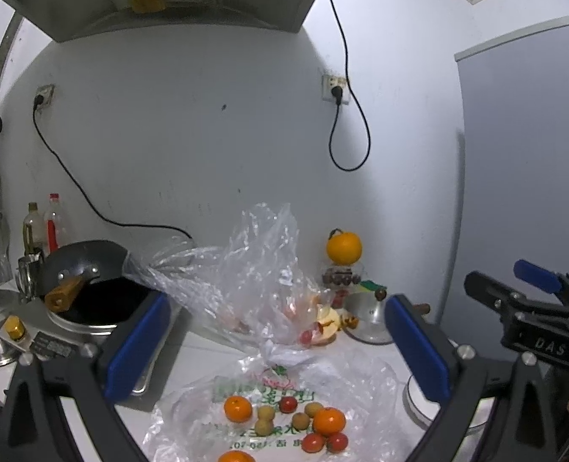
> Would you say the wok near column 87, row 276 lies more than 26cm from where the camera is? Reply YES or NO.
YES
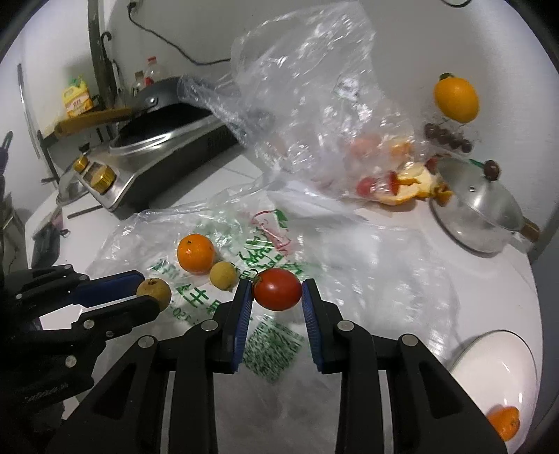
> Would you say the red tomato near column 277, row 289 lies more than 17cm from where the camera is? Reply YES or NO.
NO
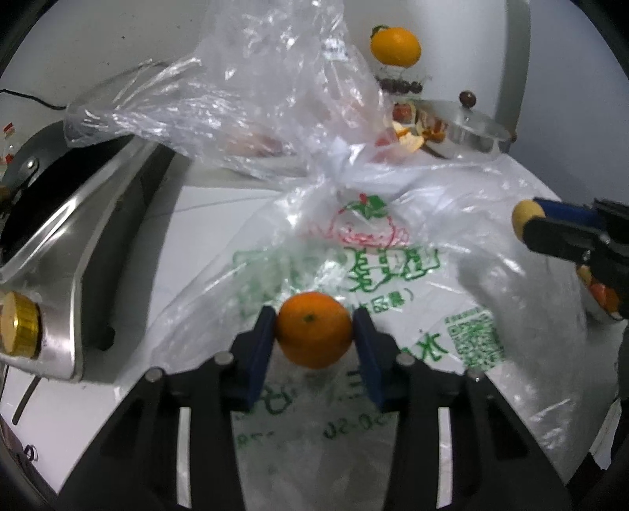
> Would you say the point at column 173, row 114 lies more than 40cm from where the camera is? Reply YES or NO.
NO
